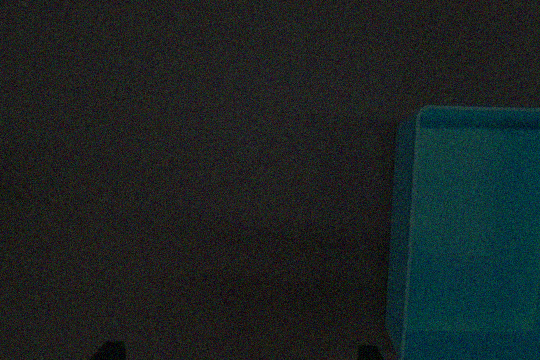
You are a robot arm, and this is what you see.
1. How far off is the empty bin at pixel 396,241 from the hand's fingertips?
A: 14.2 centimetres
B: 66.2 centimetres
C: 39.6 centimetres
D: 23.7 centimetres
C: 39.6 centimetres
